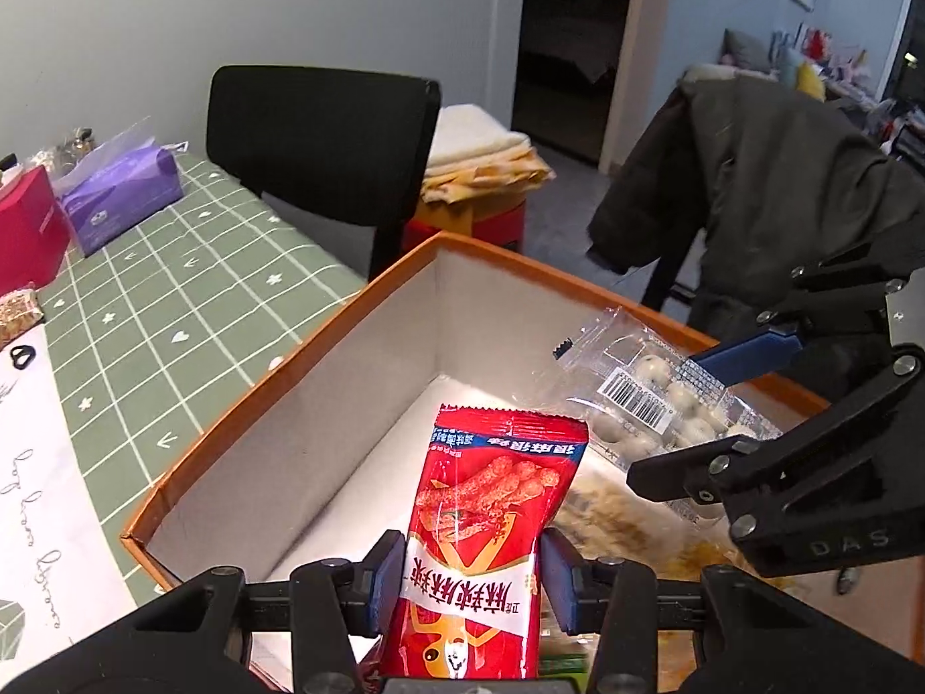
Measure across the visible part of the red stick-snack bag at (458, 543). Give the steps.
Real size ~ 4.2 cm
Endpoints: (408, 532), (536, 560)
Size in pixels = sqrt((536 - 408)**2 + (560 - 532)**2) = 131 px
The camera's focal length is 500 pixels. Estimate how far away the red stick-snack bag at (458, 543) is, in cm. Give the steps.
Depth = focal length * real size / size in pixels = 500 * 4.2 / 131 = 16.0 cm
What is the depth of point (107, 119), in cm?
52.9
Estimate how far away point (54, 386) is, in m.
0.320
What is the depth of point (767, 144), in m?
0.422
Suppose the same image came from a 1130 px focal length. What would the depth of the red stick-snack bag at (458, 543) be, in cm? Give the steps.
Depth = focal length * real size / size in pixels = 1130 * 4.2 / 131 = 36.2 cm
